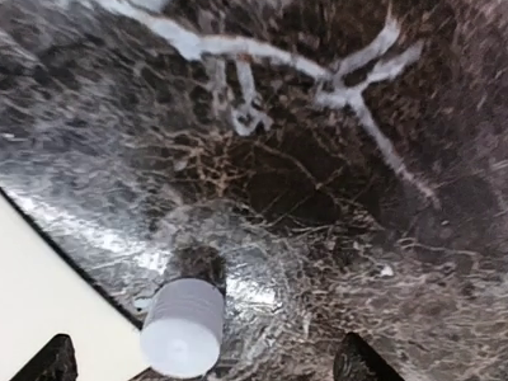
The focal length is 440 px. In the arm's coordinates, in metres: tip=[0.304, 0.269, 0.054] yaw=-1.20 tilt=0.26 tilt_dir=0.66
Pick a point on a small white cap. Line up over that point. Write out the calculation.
Small white cap: at (180, 339)
Going straight down, the gripper lands at: (212, 303)
Offset right in the image ≈ -0.008 m
Offset up in the image ≈ -0.008 m
Image right, in the arm's axes = (cos(yaw), sin(yaw)) = (cos(-1.20), sin(-1.20)) = (0.362, -0.932)
Image up, in the arm's axes = (-sin(yaw), cos(yaw)) = (0.932, 0.362)
Move = offset right × image right + offset up × image up = -0.008 × (0.362, -0.932) + (-0.008) × (0.932, 0.362) = (-0.010, 0.005) m
Goal = tip + move = (0.304, 0.269) + (-0.010, 0.005) = (0.294, 0.274) m
Length of the move = √((-0.010)² + 0.005²) = 0.011 m
Lined up before the move (within 0.02 m)? 0.011 < 0.02, so yes
